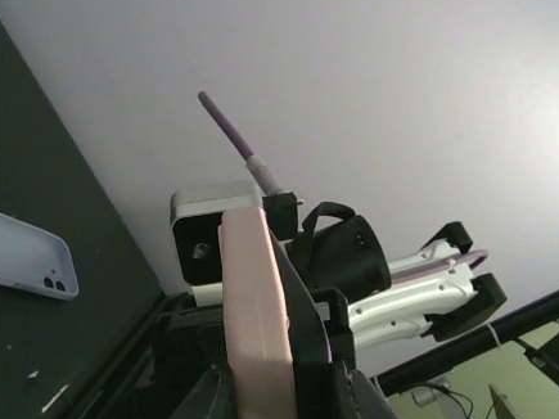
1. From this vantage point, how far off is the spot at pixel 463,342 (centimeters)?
80.4
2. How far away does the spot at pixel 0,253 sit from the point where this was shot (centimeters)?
46.7
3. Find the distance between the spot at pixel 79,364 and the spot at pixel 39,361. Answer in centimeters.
5.5
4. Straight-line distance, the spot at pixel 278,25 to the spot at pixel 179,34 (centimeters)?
15.1
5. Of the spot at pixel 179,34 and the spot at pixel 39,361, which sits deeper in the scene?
spot at pixel 179,34
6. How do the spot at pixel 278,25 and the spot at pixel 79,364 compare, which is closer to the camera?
spot at pixel 79,364
